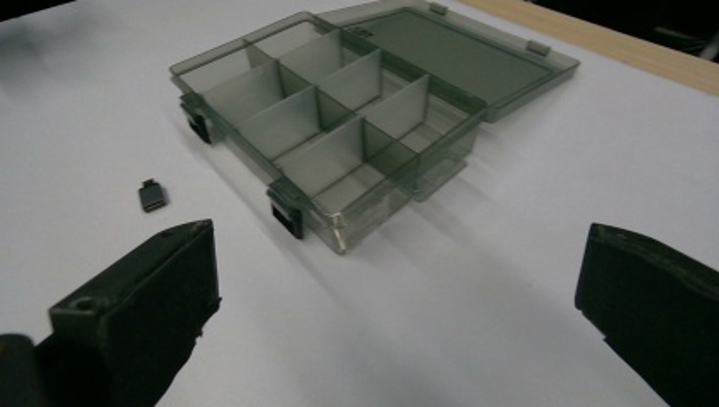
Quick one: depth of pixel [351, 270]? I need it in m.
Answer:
0.210 m
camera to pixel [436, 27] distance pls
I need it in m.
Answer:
0.369 m
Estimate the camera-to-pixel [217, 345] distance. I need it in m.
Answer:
0.187 m
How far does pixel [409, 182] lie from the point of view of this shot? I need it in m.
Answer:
0.204 m
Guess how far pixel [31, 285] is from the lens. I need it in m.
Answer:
0.215 m
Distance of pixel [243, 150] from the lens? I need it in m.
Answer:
0.228 m
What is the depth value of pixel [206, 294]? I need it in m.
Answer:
0.082 m
